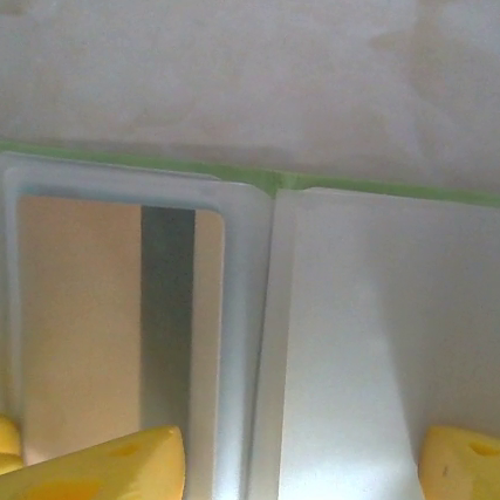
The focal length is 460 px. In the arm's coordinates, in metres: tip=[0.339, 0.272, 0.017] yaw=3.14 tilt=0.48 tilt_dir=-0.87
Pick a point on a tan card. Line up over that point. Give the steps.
Tan card: pixel (70, 307)
Where the gripper would land: (312, 443)
Error right in the image ≈ -0.054 m
Error up in the image ≈ 0.027 m
Image right, in the arm's axes = (cos(yaw), sin(yaw)) = (cos(3.14), sin(3.14)) = (-1.000, 0.002)
Image up, in the arm's axes = (-sin(yaw), cos(yaw)) = (-0.002, -1.000)
Move = error right · image right + error up · image up = -0.054 · (-1.000, 0.002) + 0.027 · (-0.002, -1.000) = (0.054, -0.027) m
New position = tip + move = (0.339, 0.272) + (0.054, -0.027) = (0.393, 0.245) m
Length of the move = √(0.054² + (-0.027)²) = 0.060 m
Lined up already (within 0.02 m)? 0.060 ≥ 0.02, so no
